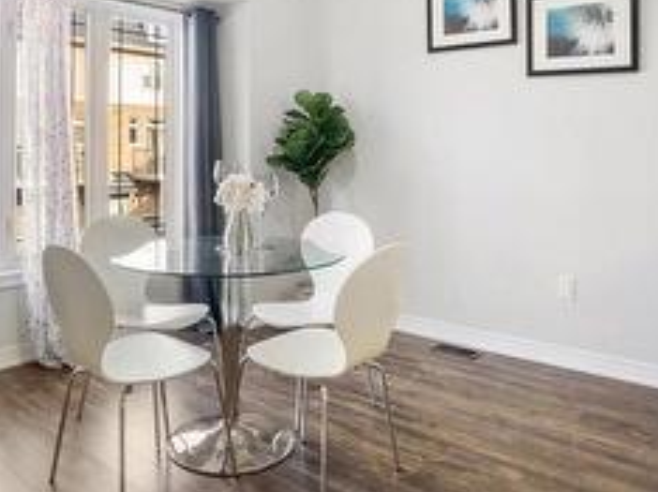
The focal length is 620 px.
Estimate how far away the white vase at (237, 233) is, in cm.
257.3
